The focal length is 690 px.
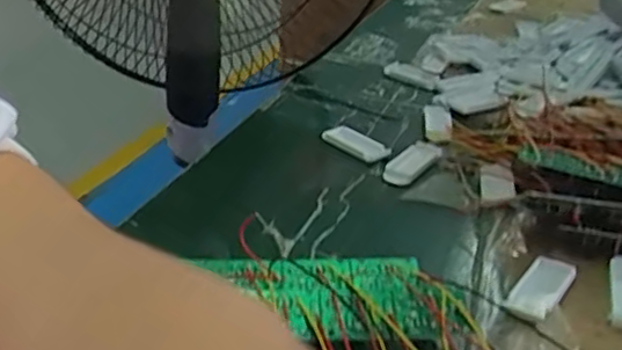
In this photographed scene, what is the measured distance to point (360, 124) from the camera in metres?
0.57

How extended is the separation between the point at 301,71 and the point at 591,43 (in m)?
0.27

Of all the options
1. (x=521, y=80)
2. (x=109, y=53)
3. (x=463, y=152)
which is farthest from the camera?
(x=109, y=53)

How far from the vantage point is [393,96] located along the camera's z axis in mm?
619

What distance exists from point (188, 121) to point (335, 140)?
13.52 inches

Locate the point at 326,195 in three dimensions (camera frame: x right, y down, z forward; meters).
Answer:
(0.010, 0.013, 0.455)

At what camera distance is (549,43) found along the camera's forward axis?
0.68 m

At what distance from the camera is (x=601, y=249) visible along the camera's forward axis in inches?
15.20

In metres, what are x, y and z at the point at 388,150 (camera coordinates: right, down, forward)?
(0.056, -0.018, 0.506)

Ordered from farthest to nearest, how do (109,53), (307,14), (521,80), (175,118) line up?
(307,14) → (175,118) → (109,53) → (521,80)

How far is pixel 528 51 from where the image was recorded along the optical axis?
70.1cm

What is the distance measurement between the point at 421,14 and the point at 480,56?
0.760 ft

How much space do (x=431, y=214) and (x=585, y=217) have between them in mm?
91

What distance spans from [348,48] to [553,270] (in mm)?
426

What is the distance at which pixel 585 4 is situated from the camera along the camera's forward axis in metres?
0.96

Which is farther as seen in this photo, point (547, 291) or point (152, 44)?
point (152, 44)

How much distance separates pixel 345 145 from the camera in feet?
1.69

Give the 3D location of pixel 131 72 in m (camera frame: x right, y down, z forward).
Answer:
(-0.185, -0.105, 0.706)

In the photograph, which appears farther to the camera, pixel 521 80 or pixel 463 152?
pixel 521 80

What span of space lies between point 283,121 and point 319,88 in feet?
0.27

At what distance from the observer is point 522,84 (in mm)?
619

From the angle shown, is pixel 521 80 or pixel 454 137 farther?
pixel 521 80

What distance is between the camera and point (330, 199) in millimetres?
455
